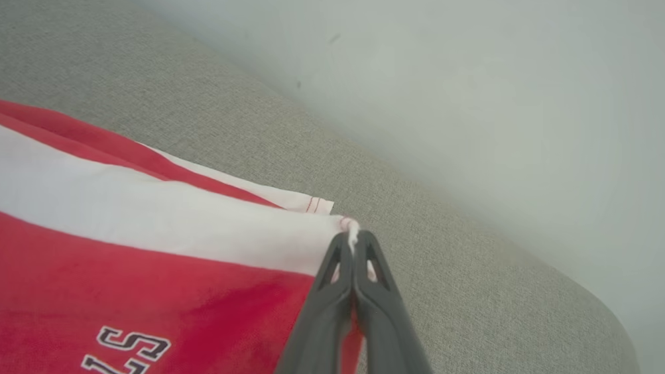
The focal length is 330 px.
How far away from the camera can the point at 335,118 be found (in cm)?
49.6

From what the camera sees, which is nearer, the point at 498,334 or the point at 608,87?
the point at 498,334

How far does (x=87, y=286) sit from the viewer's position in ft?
0.508

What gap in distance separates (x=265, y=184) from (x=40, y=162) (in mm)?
121

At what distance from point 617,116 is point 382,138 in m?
0.280

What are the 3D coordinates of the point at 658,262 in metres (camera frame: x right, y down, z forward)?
(0.448, 0.099, 0.378)

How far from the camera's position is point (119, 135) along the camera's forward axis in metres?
0.221

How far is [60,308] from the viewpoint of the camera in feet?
0.493

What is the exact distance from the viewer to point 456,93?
0.394m

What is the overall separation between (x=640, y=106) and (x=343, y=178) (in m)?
0.321

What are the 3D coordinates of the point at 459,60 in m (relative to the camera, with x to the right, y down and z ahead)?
(0.143, -0.142, 0.372)

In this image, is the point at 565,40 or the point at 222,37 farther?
the point at 222,37

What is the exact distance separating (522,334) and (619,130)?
0.852ft

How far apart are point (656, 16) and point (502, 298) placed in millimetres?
288

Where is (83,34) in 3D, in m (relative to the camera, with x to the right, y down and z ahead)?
(-0.201, -0.123, 0.292)

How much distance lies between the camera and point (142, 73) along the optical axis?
0.928 feet

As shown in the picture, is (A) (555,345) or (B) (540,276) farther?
(B) (540,276)

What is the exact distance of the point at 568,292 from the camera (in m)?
0.294

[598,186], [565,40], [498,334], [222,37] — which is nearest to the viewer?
[498,334]

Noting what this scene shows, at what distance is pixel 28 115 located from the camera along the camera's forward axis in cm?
21.4

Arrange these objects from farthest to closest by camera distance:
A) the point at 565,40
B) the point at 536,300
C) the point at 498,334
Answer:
the point at 565,40 > the point at 536,300 > the point at 498,334

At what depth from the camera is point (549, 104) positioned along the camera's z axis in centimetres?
34.9

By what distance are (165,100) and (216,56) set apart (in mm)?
89
